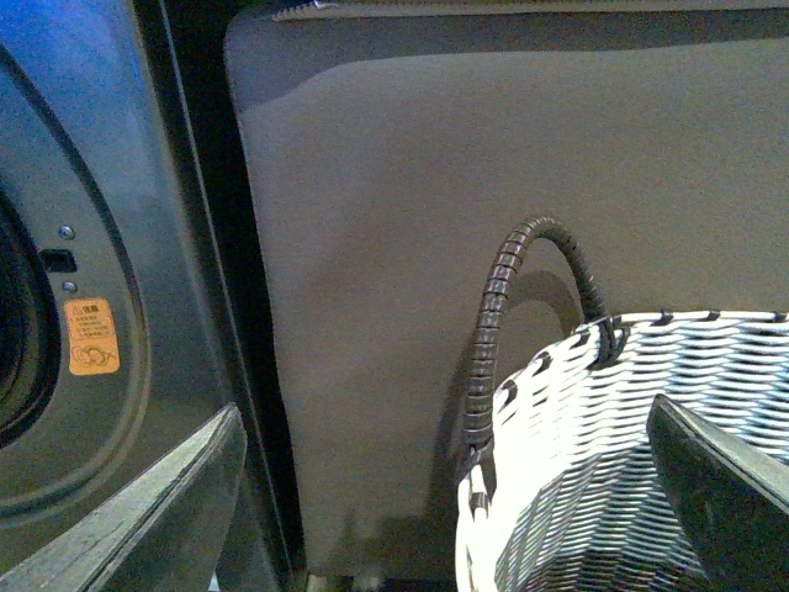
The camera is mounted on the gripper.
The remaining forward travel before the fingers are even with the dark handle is 7.0 centimeters.
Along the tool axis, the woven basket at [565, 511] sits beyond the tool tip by 16.1 centimeters.
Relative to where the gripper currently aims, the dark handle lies 2.5 centimeters right and 7.0 centimeters down.
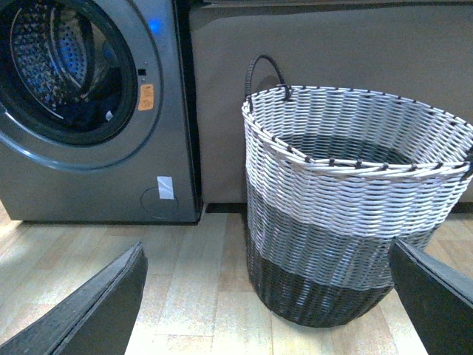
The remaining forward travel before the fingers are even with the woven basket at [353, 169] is 28.5 centimeters.
